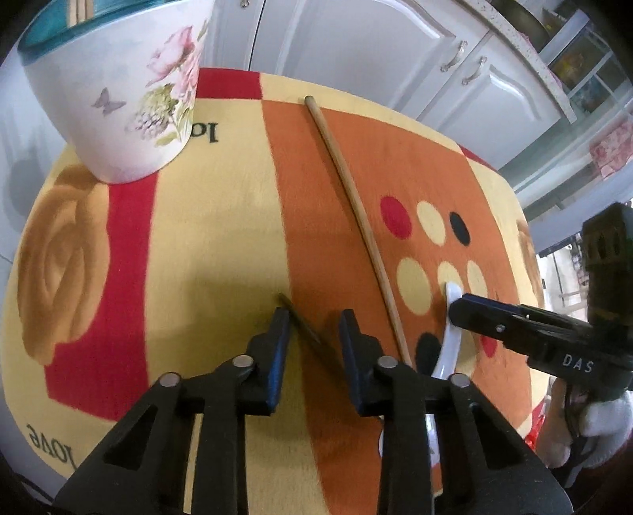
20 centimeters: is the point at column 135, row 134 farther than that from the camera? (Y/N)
N
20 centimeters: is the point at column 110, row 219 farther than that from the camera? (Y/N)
N
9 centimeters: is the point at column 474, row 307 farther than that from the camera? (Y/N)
Y
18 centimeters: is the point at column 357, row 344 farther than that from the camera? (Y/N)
N
